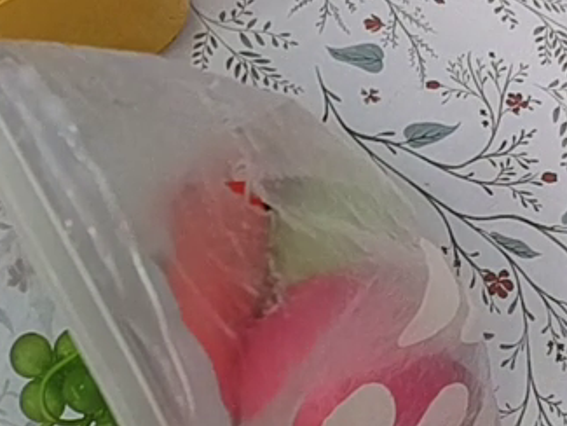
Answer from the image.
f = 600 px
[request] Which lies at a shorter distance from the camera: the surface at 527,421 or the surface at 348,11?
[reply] surface at 527,421
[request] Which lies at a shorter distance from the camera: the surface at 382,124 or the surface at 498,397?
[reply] surface at 498,397
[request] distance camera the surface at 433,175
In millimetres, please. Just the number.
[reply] 318
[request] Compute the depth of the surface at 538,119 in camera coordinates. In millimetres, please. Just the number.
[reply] 324
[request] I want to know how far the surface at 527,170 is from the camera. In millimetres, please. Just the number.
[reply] 316
